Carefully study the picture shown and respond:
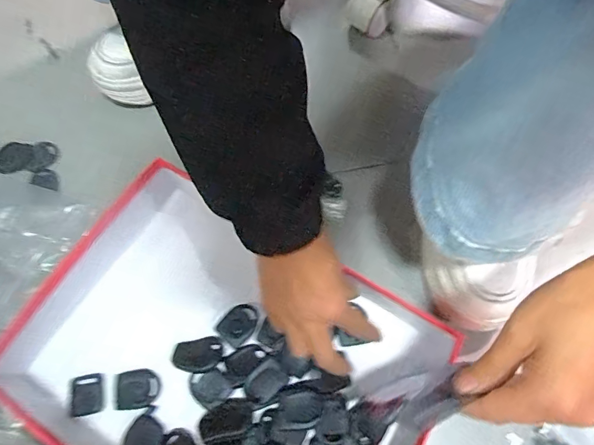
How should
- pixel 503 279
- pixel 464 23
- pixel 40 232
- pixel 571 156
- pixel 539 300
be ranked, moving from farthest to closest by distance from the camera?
pixel 464 23 → pixel 40 232 → pixel 503 279 → pixel 539 300 → pixel 571 156

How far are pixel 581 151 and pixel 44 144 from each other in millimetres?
503

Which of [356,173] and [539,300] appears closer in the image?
[539,300]

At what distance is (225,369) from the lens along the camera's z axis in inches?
14.51

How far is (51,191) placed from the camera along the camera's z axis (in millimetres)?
458

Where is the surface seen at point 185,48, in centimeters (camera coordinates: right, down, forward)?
(-6.8, -10.6, 24.7)

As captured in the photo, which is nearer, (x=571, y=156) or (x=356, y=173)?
(x=571, y=156)

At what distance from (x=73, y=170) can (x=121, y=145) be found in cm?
5.9

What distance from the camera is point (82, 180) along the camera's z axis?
467 mm

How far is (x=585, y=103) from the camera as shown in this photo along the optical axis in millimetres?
174

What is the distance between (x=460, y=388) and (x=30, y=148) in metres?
0.488

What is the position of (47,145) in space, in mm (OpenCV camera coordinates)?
(-283, -87, 465)

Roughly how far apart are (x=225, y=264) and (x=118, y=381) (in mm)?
140

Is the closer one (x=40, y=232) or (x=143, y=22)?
(x=143, y=22)

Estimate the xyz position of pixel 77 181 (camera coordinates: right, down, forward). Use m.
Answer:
(-0.248, -0.047, 0.466)

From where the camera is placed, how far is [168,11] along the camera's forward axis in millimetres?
235

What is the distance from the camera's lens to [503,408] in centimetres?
22.6

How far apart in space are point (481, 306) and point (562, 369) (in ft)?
0.455

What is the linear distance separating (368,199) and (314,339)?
17.9 centimetres

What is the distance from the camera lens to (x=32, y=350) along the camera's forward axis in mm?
381

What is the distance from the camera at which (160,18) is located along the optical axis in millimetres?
235

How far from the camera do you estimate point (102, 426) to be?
35.9 centimetres

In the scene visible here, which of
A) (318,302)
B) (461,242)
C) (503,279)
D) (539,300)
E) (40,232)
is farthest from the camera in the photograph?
(40,232)
